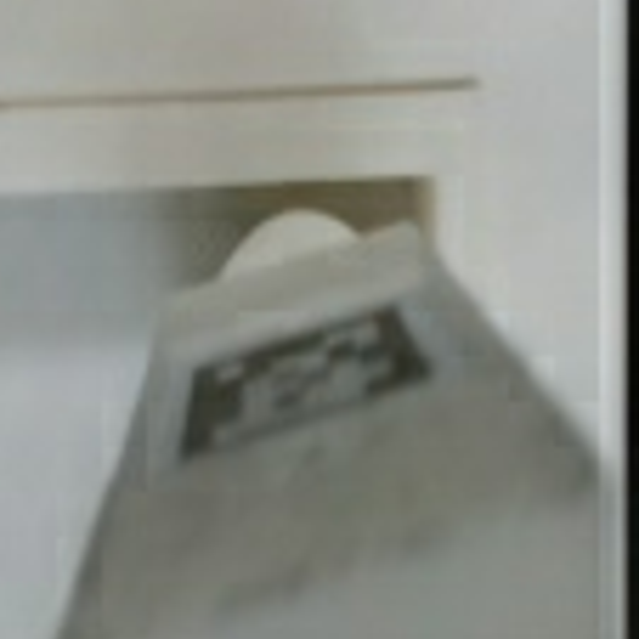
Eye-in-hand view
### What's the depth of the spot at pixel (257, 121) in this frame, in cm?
I'd estimate 13 cm.

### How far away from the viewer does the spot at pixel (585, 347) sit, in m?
Somewhere near 0.13 m.

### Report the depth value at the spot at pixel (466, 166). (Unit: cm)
13 cm or so.

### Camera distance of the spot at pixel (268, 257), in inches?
Looks like 5 in.

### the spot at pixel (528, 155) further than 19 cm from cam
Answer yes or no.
no

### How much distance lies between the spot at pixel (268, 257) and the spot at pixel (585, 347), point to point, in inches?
Just about 2 in.

